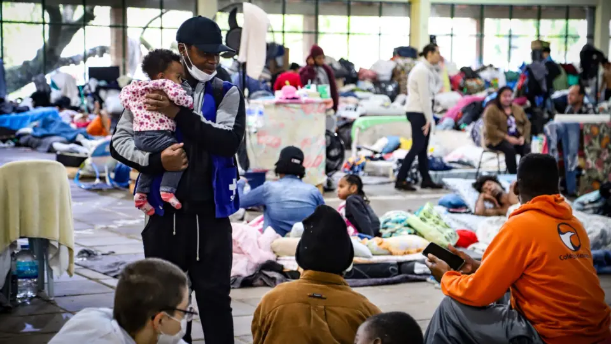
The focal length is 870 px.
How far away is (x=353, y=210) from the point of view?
697cm

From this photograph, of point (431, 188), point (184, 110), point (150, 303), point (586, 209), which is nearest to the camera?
point (150, 303)

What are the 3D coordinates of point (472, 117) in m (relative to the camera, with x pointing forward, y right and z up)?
(17.02, 3.28, 1.07)

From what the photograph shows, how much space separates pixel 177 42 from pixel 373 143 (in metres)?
11.7

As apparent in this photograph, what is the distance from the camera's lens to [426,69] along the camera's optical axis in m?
10.9

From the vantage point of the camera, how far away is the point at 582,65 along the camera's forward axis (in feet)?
63.1

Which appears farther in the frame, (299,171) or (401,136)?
(401,136)

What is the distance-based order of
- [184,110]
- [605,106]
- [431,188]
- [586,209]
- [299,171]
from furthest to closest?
1. [605,106]
2. [431,188]
3. [586,209]
4. [299,171]
5. [184,110]

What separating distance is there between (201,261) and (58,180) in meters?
2.47

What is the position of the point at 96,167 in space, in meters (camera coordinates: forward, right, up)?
(11.95, -2.88, 0.06)

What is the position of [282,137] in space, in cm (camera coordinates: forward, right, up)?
(965, -26, 39)

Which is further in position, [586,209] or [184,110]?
[586,209]

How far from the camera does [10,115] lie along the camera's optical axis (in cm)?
1944

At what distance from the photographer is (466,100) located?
18.0m

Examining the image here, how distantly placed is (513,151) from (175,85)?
26.8ft

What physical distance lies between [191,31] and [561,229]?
1.67 metres

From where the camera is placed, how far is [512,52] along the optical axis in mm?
28594

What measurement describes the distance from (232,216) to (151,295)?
6372mm

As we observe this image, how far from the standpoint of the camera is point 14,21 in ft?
79.0

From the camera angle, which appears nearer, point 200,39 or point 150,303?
point 150,303

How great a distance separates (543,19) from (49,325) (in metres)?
26.1

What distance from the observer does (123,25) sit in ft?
82.1

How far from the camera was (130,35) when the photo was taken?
25.1 metres
